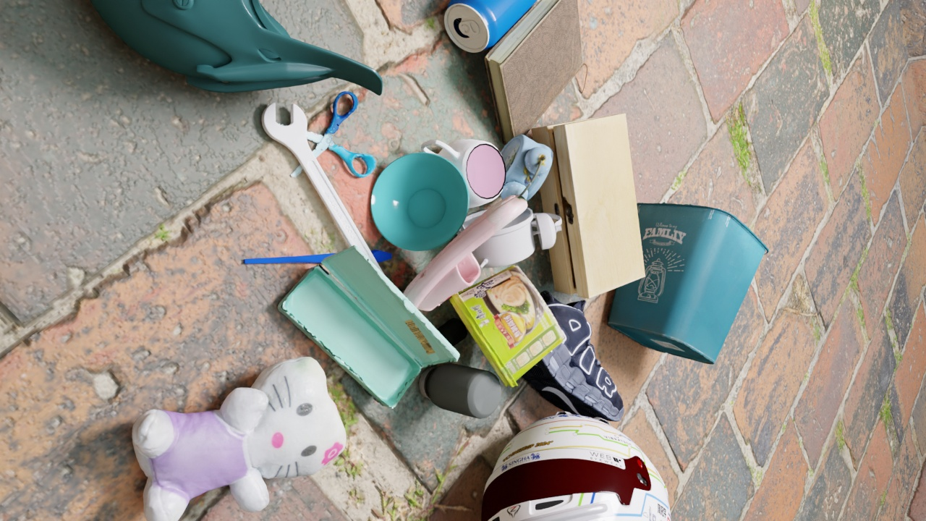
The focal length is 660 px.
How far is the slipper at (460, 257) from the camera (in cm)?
78.8
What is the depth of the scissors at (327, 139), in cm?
77.1
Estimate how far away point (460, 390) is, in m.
0.81
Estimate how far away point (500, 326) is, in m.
0.80
